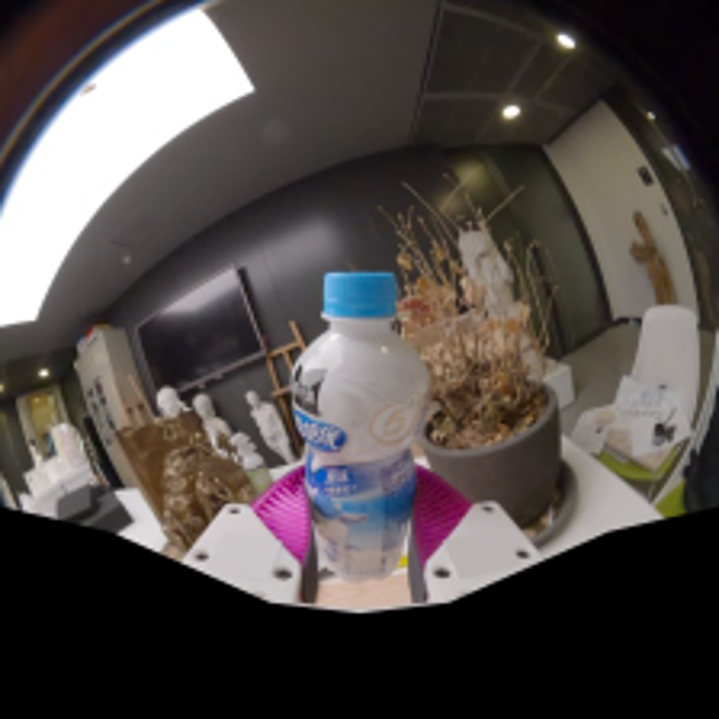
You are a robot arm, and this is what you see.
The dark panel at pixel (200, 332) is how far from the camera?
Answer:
2.44 metres.
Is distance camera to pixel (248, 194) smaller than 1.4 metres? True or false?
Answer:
False.
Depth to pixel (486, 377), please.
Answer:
0.36 metres.
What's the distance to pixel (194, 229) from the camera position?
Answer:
2.30 metres.
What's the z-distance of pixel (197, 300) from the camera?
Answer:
2.40 metres.
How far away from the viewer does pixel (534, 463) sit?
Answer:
0.29 metres.
